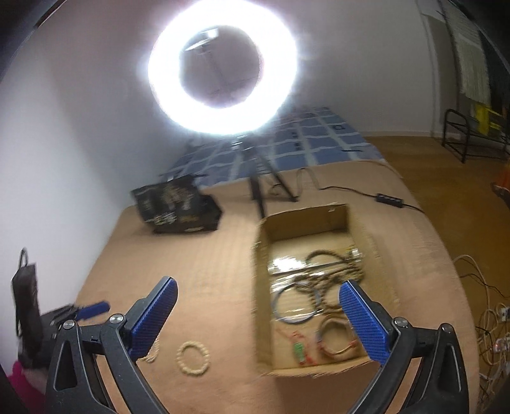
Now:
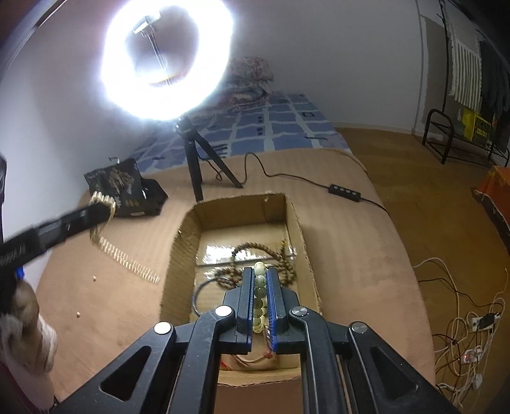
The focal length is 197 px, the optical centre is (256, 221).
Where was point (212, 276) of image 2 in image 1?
[288, 283]
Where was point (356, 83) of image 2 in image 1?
[374, 91]
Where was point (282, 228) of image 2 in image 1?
[345, 235]
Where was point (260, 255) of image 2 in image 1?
[330, 260]
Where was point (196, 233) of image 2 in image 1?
[268, 244]
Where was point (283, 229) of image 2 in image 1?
[347, 236]
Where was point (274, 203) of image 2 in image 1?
[338, 213]
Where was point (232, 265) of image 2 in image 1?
[306, 271]
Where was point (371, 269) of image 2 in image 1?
[420, 264]
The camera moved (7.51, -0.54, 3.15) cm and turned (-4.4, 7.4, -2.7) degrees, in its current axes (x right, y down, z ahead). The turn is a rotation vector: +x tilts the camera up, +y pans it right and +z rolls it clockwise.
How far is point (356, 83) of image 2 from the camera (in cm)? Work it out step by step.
Same point in image 1: (374, 91)
Lens distortion: too large to triangulate
Depth by eye ≈ 113.2 cm
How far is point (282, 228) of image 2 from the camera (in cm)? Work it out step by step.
Same point in image 1: (345, 235)
Lens distortion: too large to triangulate
Depth by eye ≈ 33.1 cm
